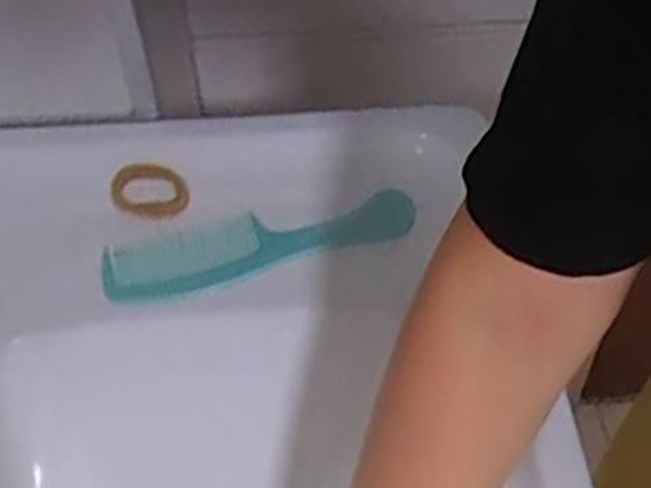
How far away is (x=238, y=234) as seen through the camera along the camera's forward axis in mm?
616

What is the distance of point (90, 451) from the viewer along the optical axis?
565 mm

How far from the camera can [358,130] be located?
2.083 ft

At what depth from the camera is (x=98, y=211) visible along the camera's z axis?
2.051ft

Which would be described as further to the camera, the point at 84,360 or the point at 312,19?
the point at 312,19

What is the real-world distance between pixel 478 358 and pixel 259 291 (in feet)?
0.811

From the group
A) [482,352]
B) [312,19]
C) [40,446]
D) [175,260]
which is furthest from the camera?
[312,19]

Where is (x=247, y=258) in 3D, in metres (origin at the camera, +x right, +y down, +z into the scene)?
(-0.054, 0.010, 0.608)

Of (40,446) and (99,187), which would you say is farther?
(99,187)

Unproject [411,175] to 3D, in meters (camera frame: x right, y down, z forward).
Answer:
(0.062, -0.049, 0.619)

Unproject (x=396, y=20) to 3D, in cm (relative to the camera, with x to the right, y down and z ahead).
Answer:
(7.3, -22.7, 88.0)

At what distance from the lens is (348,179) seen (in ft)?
2.051

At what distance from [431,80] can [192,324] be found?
472 millimetres

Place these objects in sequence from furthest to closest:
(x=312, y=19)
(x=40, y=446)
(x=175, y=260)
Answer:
(x=312, y=19)
(x=175, y=260)
(x=40, y=446)

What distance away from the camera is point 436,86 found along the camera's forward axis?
95.1cm

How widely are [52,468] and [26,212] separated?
0.178 metres

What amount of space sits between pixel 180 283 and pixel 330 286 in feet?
0.335

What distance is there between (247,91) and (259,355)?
0.414 meters

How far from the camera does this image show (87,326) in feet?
1.894

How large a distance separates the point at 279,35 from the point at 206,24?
74mm

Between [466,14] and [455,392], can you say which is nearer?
[455,392]

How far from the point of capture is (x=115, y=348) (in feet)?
1.886

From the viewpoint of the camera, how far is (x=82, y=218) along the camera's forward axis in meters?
0.619
